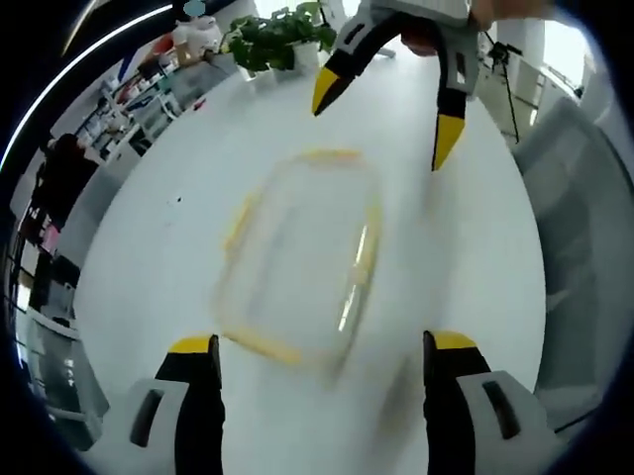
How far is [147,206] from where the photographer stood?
37.2 cm

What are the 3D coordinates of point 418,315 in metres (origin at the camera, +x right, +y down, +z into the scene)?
(0.089, 0.071, 0.172)

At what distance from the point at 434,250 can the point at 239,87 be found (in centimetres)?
89.7

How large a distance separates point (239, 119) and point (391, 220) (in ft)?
1.52

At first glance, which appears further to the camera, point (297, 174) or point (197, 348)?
point (297, 174)

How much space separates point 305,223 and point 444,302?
174mm

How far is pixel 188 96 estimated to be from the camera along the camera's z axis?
175.5 centimetres

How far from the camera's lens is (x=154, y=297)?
0.24 meters

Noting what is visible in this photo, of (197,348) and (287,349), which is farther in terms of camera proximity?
(287,349)

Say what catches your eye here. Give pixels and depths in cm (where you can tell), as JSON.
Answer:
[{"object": "clear plastic food container", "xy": [302, 262]}, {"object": "round white table", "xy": [149, 266], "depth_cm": 27.5}]

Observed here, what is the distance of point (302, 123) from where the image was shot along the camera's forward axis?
36.0cm

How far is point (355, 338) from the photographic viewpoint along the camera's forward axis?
0.17 m

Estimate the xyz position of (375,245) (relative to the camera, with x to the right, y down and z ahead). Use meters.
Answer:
(0.055, 0.008, 0.214)

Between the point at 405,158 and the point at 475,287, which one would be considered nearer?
the point at 475,287

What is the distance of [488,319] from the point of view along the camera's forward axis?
0.488ft

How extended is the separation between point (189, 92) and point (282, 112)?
2.63 meters

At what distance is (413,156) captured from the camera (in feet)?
0.87

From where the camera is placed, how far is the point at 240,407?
155mm
